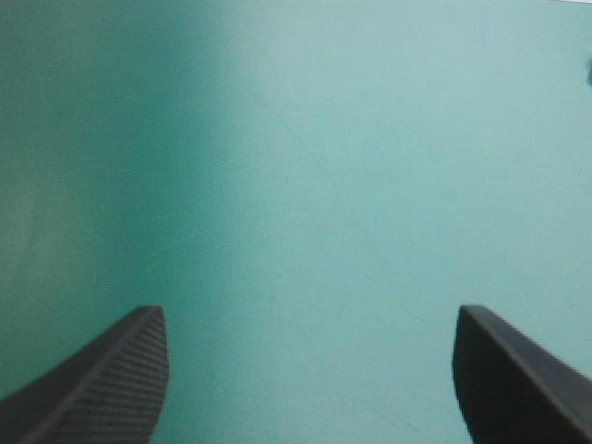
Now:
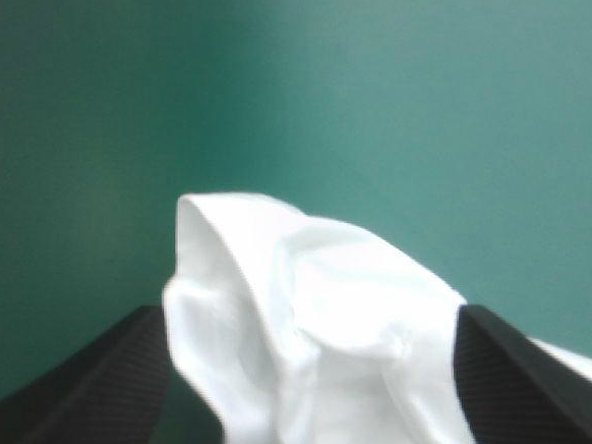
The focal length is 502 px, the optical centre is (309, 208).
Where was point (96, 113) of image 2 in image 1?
[130, 55]
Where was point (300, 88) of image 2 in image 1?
[244, 61]
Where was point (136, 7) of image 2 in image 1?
[156, 9]
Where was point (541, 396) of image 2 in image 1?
on the gripper
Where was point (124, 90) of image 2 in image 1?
[146, 47]
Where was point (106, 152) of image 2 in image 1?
[135, 74]
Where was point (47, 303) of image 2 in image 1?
[100, 135]
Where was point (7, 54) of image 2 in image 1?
[78, 19]
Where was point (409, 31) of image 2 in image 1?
[304, 44]
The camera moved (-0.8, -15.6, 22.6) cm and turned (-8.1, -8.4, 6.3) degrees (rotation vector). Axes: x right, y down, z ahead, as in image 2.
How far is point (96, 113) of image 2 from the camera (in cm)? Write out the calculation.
Same point in image 1: (130, 55)
Lens distortion: small
With the camera's turn undone = (130, 55) rotated by (8.1, 8.4, -6.3) degrees = (183, -1)
Disparity in y = -1 − 113 = -114 px
Pixels from centre = -1 − 208 = -209 px
Depth = (focal length × move down − pixels from centre × move ahead) / disparity = (502 × (-15.6) − (-209) × 22.6) / (-114) = (-7831.2 − (-4723.4)) / (-114) = -3107.8 / (-114) = 27.3 cm
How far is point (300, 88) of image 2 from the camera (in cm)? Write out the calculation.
Same point in image 1: (244, 61)
Lens distortion: small
With the camera's turn undone = (244, 61) rotated by (8.1, 8.4, -6.3) degrees = (296, -13)
Disparity in y = -13 − 88 = -101 px
Pixels from centre = -13 − 208 = -221 px
Depth = (focal length × move down − pixels from centre × move ahead) / disparity = (502 × (-15.6) − (-221) × 22.6) / (-101) = (-7831.2 − (-4994.6)) / (-101) = -2836.6 / (-101) = 28.1 cm
